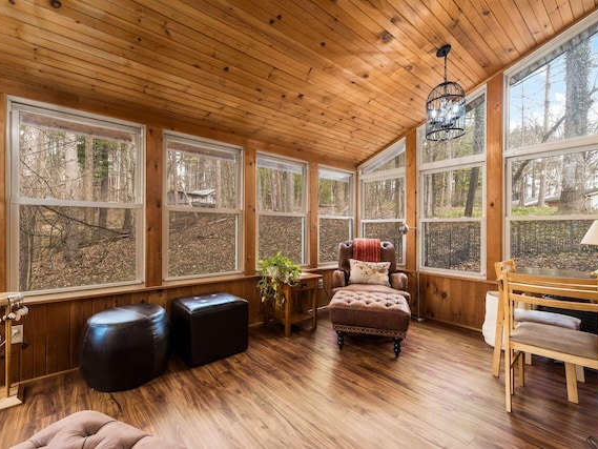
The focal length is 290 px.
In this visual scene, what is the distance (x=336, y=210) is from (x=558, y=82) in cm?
293

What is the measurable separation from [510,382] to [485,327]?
4.02 ft

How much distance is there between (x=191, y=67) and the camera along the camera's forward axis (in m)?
2.38

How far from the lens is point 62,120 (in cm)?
243

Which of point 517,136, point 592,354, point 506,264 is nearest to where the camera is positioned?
point 592,354

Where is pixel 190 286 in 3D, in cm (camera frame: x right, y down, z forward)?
(-117, 67, 307)

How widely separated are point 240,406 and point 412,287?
2.87 meters

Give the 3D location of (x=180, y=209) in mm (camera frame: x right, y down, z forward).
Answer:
(-1273, -157, 3039)

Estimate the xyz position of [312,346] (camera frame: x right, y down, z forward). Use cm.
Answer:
(14, 127, 299)

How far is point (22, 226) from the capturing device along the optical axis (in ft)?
7.48

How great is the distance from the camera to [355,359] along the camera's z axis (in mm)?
2696

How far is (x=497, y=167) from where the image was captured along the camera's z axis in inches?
131

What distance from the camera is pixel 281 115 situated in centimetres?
325

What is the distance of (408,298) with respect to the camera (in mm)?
3409

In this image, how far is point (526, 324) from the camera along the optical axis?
2.14m

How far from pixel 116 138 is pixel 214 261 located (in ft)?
5.26

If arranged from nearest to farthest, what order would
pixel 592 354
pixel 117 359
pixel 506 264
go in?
1. pixel 592 354
2. pixel 117 359
3. pixel 506 264

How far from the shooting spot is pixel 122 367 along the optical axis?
2.10m

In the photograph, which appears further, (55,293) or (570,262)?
(570,262)

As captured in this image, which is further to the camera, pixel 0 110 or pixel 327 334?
pixel 327 334

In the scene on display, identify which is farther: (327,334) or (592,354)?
(327,334)

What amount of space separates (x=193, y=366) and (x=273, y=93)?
8.77ft

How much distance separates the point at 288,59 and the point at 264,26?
392 millimetres
